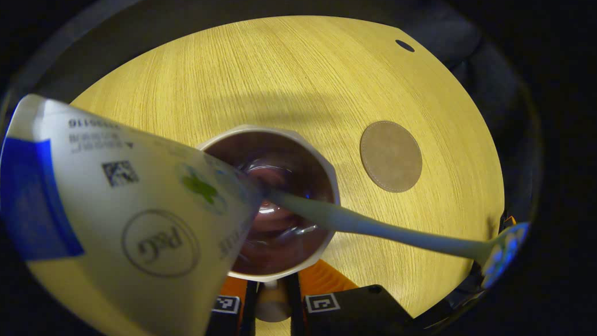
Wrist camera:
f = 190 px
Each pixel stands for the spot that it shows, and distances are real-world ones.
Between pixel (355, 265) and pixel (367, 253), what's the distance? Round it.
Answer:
1 inch
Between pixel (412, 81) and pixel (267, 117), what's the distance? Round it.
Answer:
16 inches
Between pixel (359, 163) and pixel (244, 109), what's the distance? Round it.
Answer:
8 inches
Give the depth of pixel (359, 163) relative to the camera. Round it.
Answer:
11 inches
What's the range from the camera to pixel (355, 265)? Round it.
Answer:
10 inches
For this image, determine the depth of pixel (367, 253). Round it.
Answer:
10 inches
